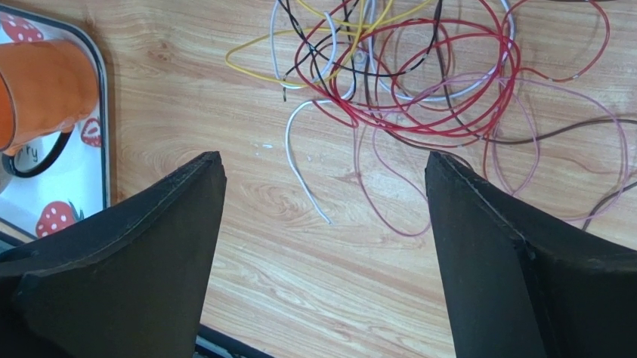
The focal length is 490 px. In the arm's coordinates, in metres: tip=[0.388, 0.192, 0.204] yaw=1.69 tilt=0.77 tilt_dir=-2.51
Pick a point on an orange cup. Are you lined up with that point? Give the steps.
Orange cup: at (24, 83)
Spot straight below the gripper: (452, 73)
Error right in the image ≈ -0.330 m
Error up in the image ≈ -0.017 m
Image right, in the arm's axes = (cos(yaw), sin(yaw)) = (cos(1.69), sin(1.69)) = (-0.119, 0.993)
Image up, in the arm's axes = (-sin(yaw), cos(yaw)) = (-0.993, -0.119)
Move = error right * image right + error up * image up = -0.330 * (-0.119, 0.993) + (-0.017) * (-0.993, -0.119) = (0.056, -0.326) m
Target = tip + move = (0.388, 0.192) + (0.056, -0.326) = (0.444, -0.134) m
Distance to move = sqrt(0.056^2 + (-0.326)^2) = 0.331 m
Lined up (within 0.02 m)? 0.331 >= 0.02, so no
